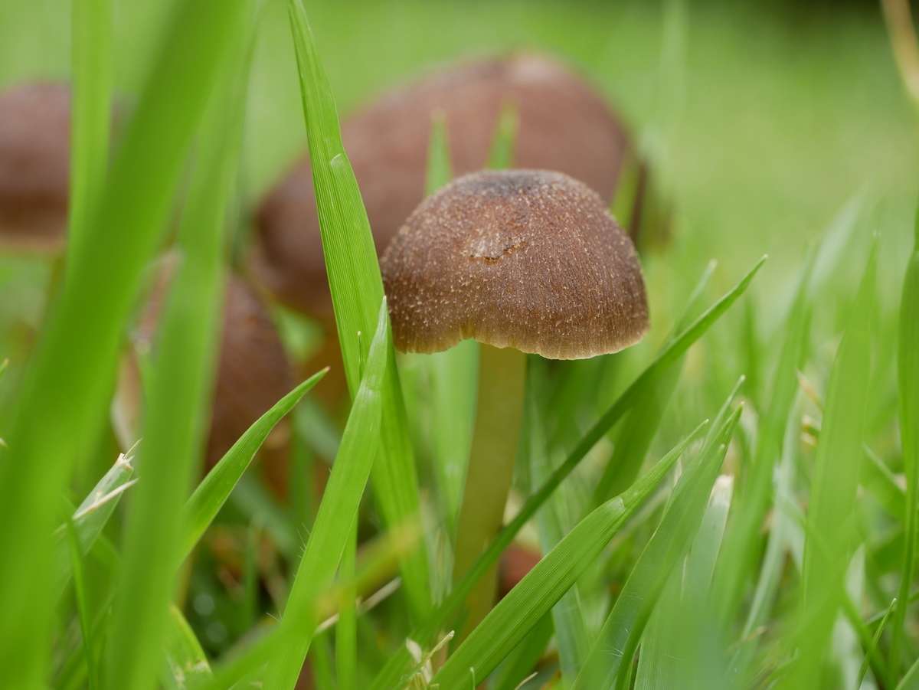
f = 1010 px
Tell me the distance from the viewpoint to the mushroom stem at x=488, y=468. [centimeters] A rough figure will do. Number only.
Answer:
11
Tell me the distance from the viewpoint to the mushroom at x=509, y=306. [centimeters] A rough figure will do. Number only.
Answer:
9
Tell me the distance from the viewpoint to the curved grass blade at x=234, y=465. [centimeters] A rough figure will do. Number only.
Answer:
8
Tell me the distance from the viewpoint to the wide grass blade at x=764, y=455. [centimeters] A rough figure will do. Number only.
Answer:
10
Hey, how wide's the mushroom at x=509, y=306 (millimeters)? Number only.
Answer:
25
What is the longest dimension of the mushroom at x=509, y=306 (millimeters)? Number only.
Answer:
44
